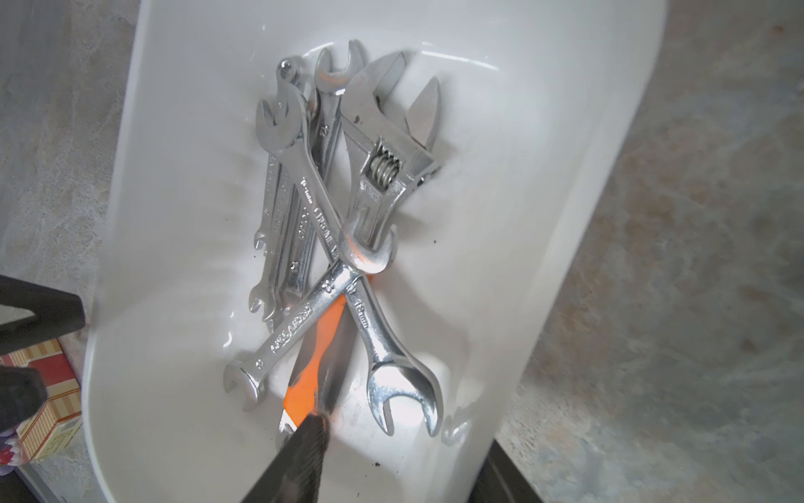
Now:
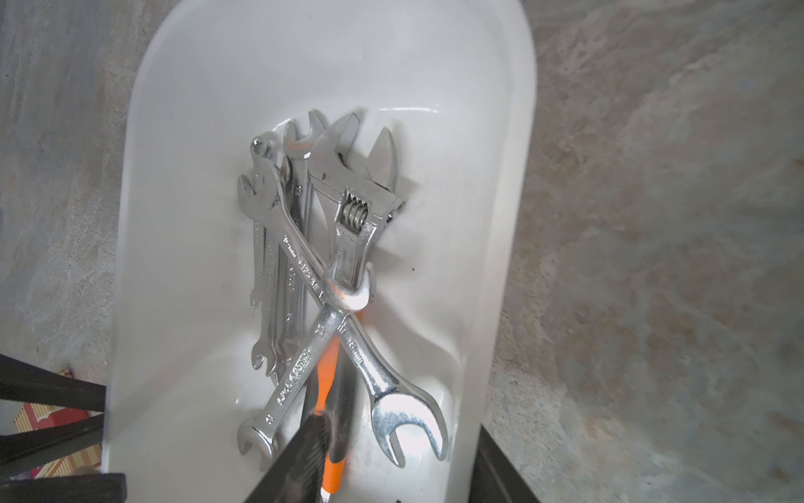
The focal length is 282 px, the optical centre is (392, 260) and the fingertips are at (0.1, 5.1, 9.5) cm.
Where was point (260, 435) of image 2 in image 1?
[248, 377]
